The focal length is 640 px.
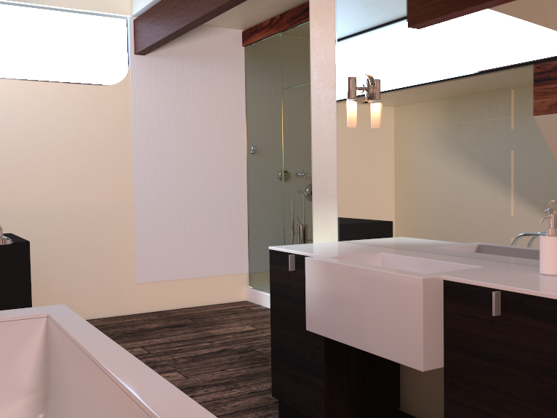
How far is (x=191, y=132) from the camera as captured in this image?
18.8 ft

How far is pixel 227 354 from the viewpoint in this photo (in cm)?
421

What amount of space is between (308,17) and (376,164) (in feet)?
8.81

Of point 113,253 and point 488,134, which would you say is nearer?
point 488,134

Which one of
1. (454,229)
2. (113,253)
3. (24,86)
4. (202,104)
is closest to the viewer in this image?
(454,229)

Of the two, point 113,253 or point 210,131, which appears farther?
point 210,131

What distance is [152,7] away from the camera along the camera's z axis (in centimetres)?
506

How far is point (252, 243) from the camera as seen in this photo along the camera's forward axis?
5.96 m

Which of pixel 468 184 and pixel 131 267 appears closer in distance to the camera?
pixel 468 184

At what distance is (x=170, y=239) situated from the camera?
5.67 m

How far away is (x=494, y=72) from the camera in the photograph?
2097mm

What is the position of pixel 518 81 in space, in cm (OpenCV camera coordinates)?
(76, -41, 202)

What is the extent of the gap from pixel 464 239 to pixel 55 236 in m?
3.83

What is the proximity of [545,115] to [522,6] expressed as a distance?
37 centimetres

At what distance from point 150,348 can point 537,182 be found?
3.13 m

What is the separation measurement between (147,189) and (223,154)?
78 centimetres

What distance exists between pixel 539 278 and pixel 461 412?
438mm

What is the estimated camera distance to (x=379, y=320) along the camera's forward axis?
6.45 feet

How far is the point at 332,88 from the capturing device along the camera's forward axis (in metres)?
2.93

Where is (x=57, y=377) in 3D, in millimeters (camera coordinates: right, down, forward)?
(-756, 577, 2232)

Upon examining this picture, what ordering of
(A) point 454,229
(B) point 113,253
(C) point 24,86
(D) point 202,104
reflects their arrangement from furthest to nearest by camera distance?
(D) point 202,104, (B) point 113,253, (C) point 24,86, (A) point 454,229

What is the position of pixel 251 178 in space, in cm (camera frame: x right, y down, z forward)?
(-25, -28, 593)

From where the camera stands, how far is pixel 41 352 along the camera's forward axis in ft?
7.74
